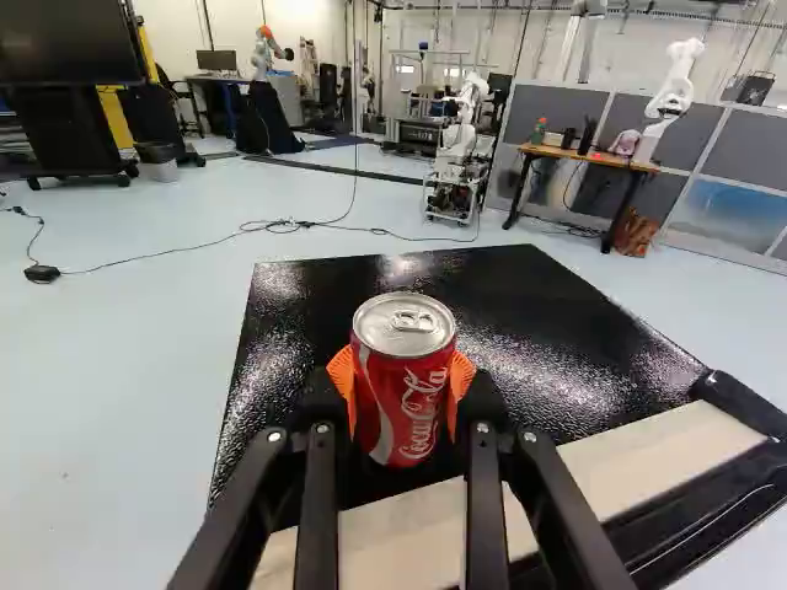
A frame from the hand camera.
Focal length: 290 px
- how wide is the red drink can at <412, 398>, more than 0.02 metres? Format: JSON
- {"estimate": true}
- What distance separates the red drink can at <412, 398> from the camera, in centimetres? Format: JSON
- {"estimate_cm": 16.4}
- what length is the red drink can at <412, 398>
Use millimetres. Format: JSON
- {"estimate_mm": 115}
